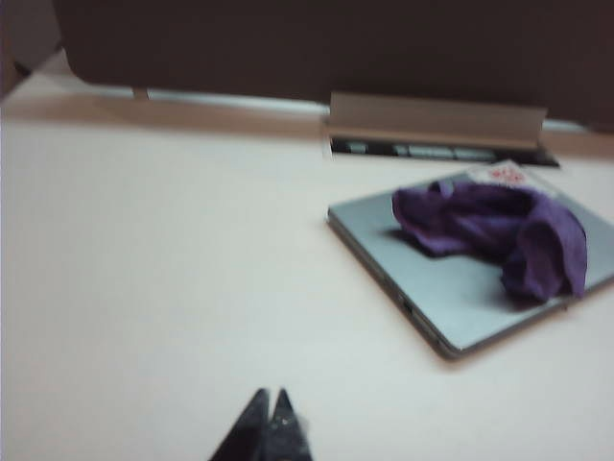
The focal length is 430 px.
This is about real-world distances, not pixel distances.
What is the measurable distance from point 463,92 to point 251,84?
35.7 centimetres

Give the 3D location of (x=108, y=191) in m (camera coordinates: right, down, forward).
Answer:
(-0.255, -0.050, 0.541)

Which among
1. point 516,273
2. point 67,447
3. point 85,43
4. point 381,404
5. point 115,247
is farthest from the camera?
point 85,43

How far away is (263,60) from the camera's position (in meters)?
0.70

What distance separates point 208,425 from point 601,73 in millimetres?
790

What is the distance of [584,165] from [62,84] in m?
0.90

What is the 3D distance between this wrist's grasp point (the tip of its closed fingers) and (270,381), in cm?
28.3

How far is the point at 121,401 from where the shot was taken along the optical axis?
0.34 metres

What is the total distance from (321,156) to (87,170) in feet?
1.06

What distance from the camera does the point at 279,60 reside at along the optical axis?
0.70 meters

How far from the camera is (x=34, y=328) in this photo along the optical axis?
1.249ft

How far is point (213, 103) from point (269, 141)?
0.529 feet

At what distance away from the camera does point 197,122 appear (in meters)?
0.71

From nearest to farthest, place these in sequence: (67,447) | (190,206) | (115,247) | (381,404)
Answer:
(67,447) < (381,404) < (115,247) < (190,206)

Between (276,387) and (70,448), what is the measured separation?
0.500 feet

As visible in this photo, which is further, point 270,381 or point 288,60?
point 288,60

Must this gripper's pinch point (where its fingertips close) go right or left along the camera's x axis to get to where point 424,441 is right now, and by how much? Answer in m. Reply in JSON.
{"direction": "right", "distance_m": 0.093}

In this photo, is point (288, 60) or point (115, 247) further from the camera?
point (288, 60)

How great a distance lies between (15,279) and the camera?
42.1 cm

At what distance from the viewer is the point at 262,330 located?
40.2cm

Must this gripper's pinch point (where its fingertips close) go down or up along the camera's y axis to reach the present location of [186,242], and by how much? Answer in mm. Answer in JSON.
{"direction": "up", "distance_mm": 26}

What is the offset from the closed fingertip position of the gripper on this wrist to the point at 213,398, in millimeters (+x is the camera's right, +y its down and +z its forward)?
(-72, 94, 253)

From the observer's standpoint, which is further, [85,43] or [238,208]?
[85,43]

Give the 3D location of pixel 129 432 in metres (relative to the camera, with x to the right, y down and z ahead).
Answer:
(-0.136, 0.147, 0.321)

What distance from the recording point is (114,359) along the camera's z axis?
1.199 ft

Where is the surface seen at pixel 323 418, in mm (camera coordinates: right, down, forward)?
(7, 147, 343)

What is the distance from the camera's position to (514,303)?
17.02 inches
